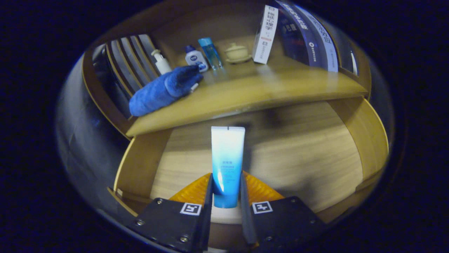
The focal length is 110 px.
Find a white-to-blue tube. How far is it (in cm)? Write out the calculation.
Position in the image: (228, 135)
Opposite edges: (212, 166), (241, 167)
Span in the image = sqrt((241 - 212)^2 + (167 - 166)^2) = 29 px
Actual span: about 3.3 cm
Distance from the camera = focal length * actual span / span in the image = 110 * 3.3 / 29 = 12.5 cm
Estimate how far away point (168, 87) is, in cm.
17.0
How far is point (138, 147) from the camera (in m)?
0.208
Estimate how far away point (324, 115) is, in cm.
19.9
